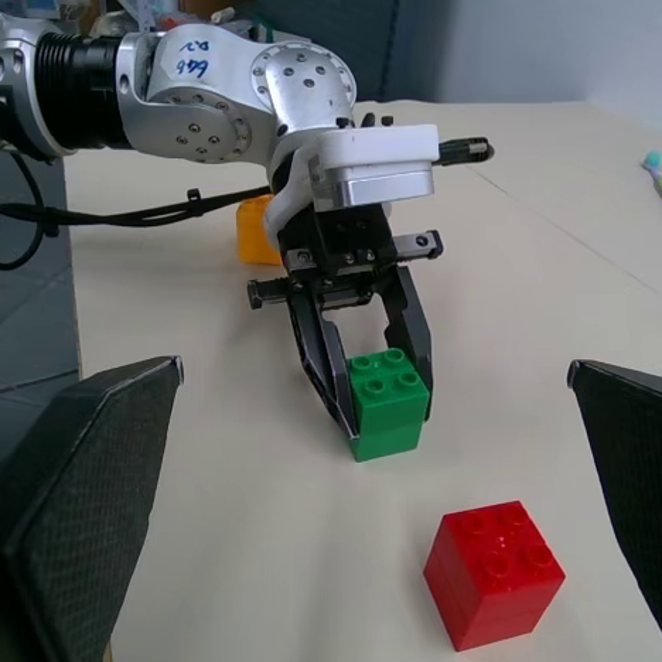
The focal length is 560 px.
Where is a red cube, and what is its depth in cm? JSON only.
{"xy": [495, 576], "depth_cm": 16.8}
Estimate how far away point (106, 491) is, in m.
0.07
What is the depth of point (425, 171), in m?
0.21
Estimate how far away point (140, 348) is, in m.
0.29
